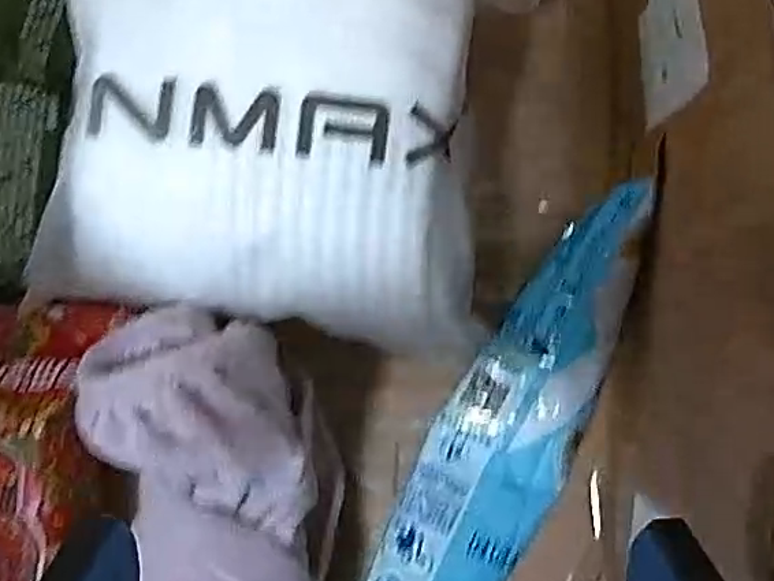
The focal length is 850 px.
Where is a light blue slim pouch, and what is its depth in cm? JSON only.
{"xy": [497, 450], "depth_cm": 18.7}
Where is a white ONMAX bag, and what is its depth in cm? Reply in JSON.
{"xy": [278, 120], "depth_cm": 16.5}
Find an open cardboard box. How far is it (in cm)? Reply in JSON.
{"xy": [729, 231], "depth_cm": 13.6}
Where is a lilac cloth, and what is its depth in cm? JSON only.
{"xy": [208, 502], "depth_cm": 17.6}
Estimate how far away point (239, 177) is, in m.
0.167
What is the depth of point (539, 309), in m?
0.183
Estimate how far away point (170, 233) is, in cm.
17.0
